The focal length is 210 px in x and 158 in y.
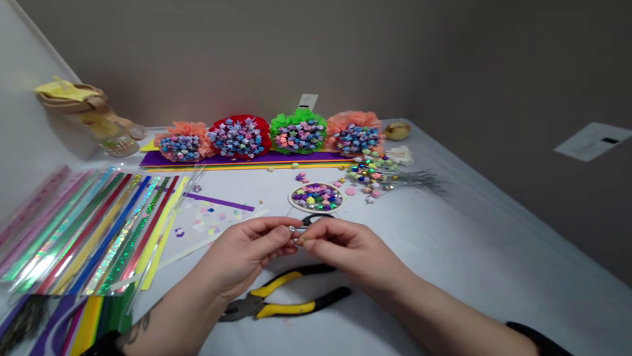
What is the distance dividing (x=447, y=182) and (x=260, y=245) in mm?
395

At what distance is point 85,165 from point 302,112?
18.89 inches

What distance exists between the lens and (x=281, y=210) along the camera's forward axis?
351mm

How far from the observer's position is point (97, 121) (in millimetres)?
286

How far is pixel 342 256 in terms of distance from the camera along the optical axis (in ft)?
0.688

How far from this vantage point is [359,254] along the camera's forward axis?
0.700ft

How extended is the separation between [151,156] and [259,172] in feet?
0.774

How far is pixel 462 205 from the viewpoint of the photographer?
0.437m

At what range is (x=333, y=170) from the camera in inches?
17.36

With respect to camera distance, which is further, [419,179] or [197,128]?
[419,179]

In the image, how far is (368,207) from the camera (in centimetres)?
39.2

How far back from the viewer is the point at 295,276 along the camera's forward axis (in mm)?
275

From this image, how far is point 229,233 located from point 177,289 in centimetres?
7.9

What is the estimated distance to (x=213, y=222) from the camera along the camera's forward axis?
313 mm

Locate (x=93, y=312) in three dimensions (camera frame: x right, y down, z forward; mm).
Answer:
(-254, 208, 199)

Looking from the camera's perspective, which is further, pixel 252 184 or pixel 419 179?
pixel 419 179

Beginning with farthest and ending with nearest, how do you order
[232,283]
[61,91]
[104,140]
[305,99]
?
[305,99] > [104,140] > [61,91] > [232,283]

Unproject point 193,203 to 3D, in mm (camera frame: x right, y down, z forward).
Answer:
(-213, 61, 330)

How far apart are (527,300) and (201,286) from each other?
37.9cm

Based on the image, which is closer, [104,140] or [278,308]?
[278,308]

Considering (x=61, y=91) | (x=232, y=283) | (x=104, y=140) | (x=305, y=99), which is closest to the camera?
(x=232, y=283)

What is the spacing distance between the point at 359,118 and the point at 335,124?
0.046 m

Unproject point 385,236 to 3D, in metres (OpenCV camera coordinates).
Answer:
(0.095, 0.114, 0.354)
